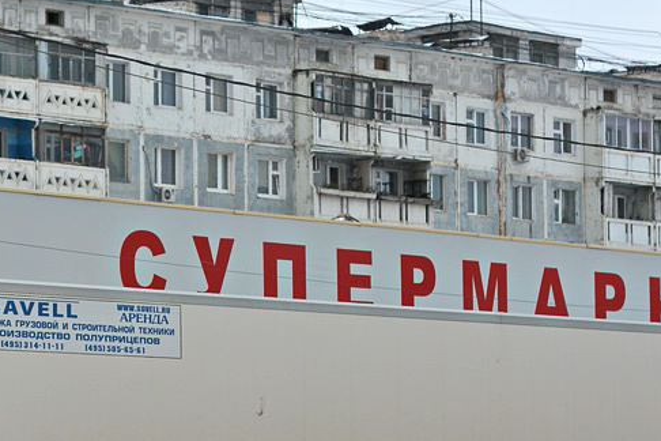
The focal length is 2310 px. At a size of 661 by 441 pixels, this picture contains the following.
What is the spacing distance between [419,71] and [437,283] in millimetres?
40670

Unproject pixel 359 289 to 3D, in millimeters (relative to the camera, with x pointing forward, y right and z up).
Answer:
(36631, 462, -1088)

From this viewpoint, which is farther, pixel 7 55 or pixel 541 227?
pixel 541 227

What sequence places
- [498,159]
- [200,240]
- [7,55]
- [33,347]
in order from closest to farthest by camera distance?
[33,347], [200,240], [7,55], [498,159]

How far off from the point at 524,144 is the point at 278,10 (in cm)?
982

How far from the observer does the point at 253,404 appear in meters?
19.2

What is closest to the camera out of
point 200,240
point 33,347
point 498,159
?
point 33,347

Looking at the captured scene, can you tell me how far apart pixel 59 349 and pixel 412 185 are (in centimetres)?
6029

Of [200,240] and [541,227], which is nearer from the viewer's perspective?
[200,240]

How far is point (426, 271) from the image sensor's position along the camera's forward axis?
37.8 meters

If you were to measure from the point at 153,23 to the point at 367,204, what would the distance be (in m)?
9.81

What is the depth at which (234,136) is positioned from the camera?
72.1m

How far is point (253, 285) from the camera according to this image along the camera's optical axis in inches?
1384

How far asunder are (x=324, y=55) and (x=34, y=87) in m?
12.5

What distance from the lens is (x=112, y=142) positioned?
68.9 metres

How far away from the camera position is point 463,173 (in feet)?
257

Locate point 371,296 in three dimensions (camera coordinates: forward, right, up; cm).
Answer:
(3683, 66, -120)

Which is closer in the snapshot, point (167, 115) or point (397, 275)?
point (397, 275)

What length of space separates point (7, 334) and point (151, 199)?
2082 inches

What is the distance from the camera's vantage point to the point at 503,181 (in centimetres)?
7988

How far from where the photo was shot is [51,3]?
224ft

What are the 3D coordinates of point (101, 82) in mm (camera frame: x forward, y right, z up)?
(68921, -6848, 4134)

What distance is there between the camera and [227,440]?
62.3 feet
